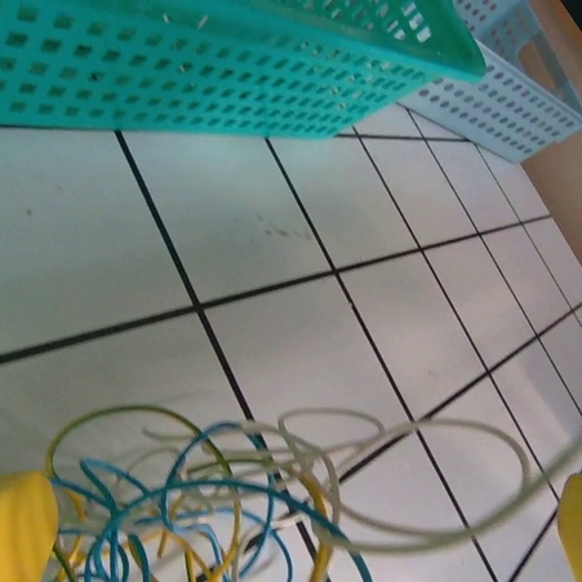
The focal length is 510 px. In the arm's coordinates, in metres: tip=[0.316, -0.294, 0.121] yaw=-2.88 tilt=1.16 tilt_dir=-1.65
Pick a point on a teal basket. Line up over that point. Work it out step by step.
Teal basket: pixel (258, 67)
Spot straight below the gripper: (110, 559)
Error right in the image ≈ 0.002 m
Error up in the image ≈ 0.188 m
Image right, in the arm's axes = (cos(yaw), sin(yaw)) = (cos(-2.88), sin(-2.88)) = (-0.966, -0.259)
Image up, in the arm's axes = (-sin(yaw), cos(yaw)) = (0.259, -0.966)
Move = error right × image right + error up × image up = 0.002 × (-0.966, -0.259) + 0.188 × (0.259, -0.966) = (0.047, -0.182) m
Goal = tip + move = (0.316, -0.294) + (0.047, -0.182) = (0.363, -0.476) m
Distance to move = √(0.047² + (-0.182)²) = 0.188 m
Lined up before moving (within 0.02 m)? 0.188 ≥ 0.02, so no
